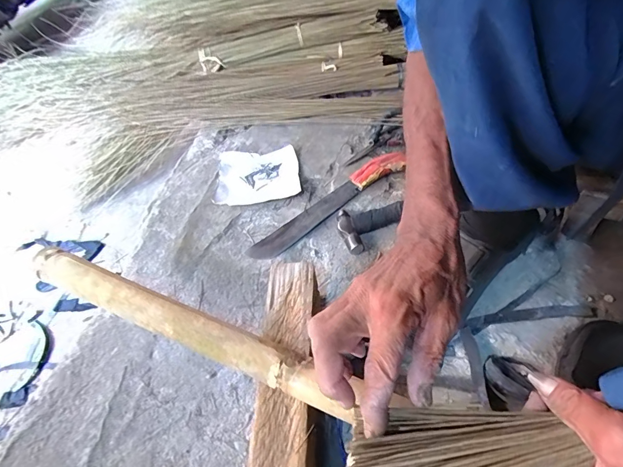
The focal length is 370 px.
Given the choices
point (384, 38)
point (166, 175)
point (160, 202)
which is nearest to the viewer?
point (160, 202)

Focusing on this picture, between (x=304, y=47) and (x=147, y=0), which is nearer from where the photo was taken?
(x=304, y=47)

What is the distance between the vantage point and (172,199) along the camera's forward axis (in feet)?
2.239

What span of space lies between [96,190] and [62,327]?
16.45 inches

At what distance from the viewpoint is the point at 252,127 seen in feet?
2.553

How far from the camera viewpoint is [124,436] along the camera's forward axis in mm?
441

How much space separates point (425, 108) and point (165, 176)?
43.41 inches

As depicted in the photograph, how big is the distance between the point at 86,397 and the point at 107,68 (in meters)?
0.764

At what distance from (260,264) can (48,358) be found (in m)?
0.665

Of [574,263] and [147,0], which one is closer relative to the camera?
[574,263]

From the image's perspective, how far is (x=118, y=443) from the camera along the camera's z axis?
1.435 feet

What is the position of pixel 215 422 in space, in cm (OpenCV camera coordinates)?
(-10.8, 21.9, 44.4)

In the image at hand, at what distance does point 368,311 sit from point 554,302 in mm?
324

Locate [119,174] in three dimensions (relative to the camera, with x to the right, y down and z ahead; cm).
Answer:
(-55.9, -17.6, 116.3)

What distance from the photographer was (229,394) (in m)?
0.462

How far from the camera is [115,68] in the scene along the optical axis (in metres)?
0.920

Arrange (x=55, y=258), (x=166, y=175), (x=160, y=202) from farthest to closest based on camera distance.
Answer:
(x=166, y=175)
(x=160, y=202)
(x=55, y=258)

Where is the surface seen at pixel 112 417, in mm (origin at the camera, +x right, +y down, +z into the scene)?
(-226, 213, 456)

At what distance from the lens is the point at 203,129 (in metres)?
0.809

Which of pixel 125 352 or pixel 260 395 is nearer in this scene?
pixel 260 395

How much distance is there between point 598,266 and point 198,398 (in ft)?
1.796

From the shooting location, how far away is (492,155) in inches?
9.45

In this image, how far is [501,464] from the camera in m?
0.217
